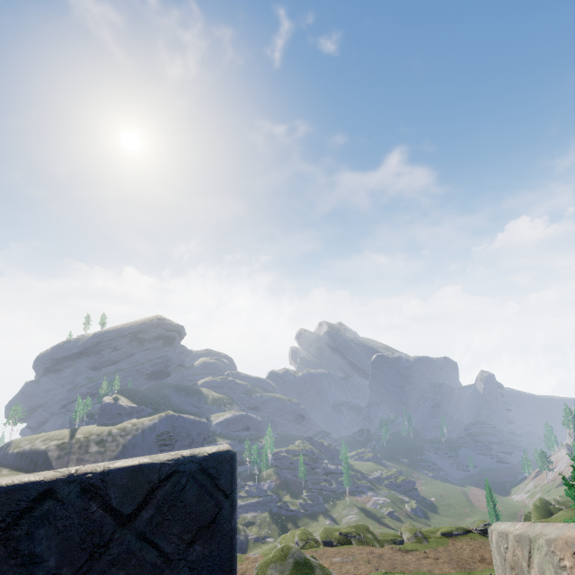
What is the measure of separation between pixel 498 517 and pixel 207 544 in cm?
11584

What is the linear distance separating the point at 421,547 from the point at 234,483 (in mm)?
69890

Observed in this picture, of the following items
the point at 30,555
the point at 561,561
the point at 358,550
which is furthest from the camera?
the point at 358,550

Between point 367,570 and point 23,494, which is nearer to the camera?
point 23,494

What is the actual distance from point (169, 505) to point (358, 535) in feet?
215

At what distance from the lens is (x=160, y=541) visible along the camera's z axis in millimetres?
1076

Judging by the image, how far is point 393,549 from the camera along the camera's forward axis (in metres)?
48.4

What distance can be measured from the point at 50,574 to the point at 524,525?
163cm

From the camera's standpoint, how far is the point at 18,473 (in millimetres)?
77812

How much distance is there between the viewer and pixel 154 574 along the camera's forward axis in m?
1.05

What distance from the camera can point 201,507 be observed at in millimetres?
1156

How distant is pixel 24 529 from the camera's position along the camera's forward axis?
0.94m

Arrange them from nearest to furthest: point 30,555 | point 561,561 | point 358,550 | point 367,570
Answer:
point 561,561 → point 30,555 → point 367,570 → point 358,550

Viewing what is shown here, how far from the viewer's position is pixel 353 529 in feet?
167

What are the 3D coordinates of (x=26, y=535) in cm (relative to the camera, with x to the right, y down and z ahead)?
(-86, 81, 94)

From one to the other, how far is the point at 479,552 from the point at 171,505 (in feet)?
239

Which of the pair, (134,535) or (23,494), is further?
(134,535)

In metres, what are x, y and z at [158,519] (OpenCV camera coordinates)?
(-0.49, 0.88, 1.09)

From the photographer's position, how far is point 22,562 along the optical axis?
3.03ft

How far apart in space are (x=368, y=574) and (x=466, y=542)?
2362 centimetres

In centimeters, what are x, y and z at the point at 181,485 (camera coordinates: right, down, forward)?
(-42, 79, 115)

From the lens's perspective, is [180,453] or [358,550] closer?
[180,453]

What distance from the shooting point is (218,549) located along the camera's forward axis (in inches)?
45.0
